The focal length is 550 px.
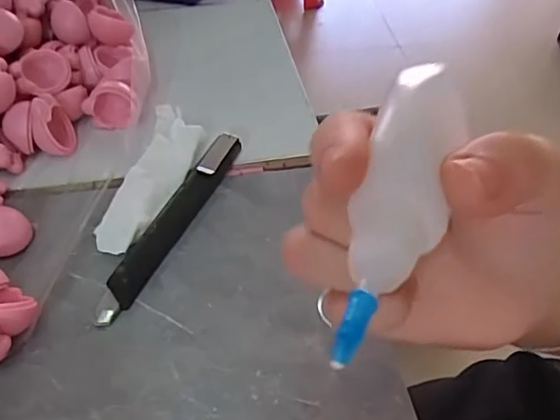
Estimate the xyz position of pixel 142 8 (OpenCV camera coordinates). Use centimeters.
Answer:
(-10.9, -15.4, 43.9)

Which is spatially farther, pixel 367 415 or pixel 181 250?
pixel 181 250

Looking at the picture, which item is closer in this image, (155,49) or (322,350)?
(322,350)

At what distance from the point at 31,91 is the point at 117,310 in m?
0.149

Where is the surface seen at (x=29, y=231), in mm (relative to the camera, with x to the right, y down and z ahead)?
(-130, 11, 274)

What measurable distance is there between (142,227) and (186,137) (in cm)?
6.8

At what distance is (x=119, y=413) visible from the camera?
0.215m

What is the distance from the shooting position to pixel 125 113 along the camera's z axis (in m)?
0.331

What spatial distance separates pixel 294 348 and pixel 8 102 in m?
0.208

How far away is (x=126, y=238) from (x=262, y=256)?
6.9cm

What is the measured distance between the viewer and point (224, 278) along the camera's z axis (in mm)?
264

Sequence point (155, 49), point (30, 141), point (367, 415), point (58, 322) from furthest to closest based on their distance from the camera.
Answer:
point (155, 49), point (30, 141), point (58, 322), point (367, 415)

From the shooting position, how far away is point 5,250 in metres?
0.262

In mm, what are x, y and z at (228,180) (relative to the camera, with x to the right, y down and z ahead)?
(-30, -16, 315)

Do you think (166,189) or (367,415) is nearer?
(367,415)

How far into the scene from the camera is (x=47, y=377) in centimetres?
22.3

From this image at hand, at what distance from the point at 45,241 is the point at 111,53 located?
144 mm

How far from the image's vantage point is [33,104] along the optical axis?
0.302 metres

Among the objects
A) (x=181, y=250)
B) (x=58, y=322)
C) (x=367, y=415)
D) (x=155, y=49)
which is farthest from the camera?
(x=155, y=49)

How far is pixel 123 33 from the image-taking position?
1.171 ft

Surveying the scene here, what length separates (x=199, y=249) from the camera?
10.90 inches

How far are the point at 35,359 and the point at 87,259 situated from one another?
0.192ft

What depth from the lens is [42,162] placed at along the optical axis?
31.0 centimetres
